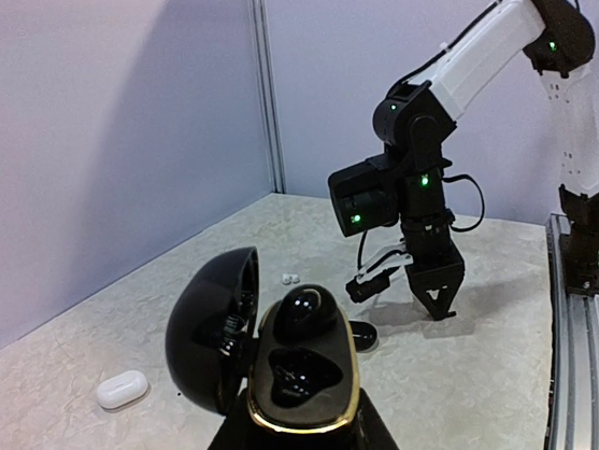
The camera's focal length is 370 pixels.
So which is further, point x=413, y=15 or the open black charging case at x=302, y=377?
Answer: Farther: point x=413, y=15
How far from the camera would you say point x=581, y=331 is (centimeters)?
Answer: Approximately 36.9 centimeters.
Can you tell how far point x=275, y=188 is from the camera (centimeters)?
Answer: About 105.8 centimeters from the camera.
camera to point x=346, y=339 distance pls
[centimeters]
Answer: Somewhere near 8.3 centimeters.
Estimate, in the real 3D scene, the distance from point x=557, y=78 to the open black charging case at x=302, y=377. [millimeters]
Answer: Looks like 484 millimeters.
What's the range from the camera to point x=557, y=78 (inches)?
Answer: 14.1 inches.
